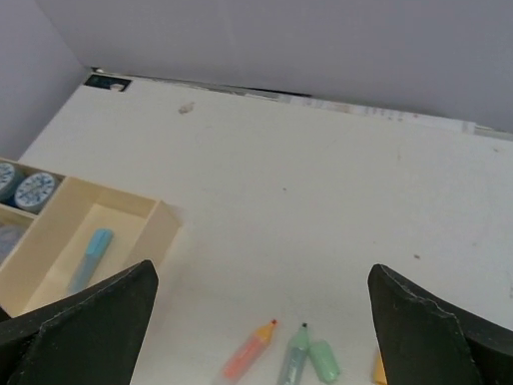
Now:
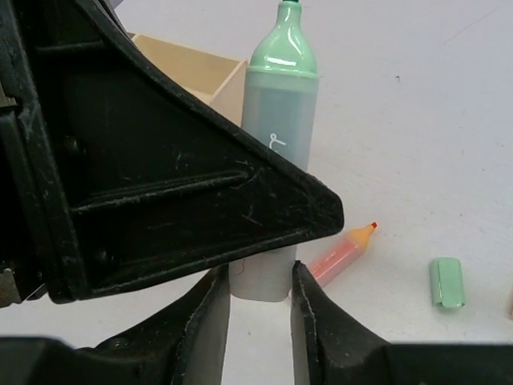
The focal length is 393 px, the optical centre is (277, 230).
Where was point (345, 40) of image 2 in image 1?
[242, 157]
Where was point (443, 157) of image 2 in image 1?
[321, 257]
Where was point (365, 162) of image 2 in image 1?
[265, 266]
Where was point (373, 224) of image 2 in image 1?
[273, 321]
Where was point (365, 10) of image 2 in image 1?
[256, 128]
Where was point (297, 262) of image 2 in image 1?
moved
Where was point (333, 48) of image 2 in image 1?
[233, 165]
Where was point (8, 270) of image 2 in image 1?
out of view
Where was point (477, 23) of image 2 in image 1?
[340, 138]
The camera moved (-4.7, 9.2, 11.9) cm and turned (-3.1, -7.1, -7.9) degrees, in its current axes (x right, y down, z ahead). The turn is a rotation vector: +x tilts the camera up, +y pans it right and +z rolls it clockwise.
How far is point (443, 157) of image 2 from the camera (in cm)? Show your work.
In image 1: (321, 257)
Lens distortion: small
With the camera's turn undone = (321, 257) rotated by (3.1, 7.1, 7.9) degrees = (368, 245)
Shift in y = 245 - 157 = 88 px
Pixels from centre = 245 - 230 = 15 px
Depth = (focal length * move down - pixels from centre * move ahead) / shift = (393 * 9.2 - 15 * 11.9) / 88 = (3615.6 - 178.5) / 88 = 3437.1 / 88 = 39.1 cm
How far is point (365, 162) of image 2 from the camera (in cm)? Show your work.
In image 1: (265, 266)
Lens distortion: small
With the camera's turn undone = (265, 266) rotated by (3.1, 7.1, 7.9) degrees = (310, 246)
Shift in y = 246 - 162 = 84 px
Pixels from centre = 246 - 230 = 16 px
Depth = (focal length * move down - pixels from centre * move ahead) / shift = (393 * 9.2 - 16 * 11.9) / 84 = (3615.6 - 190.4) / 84 = 3425.2 / 84 = 40.8 cm
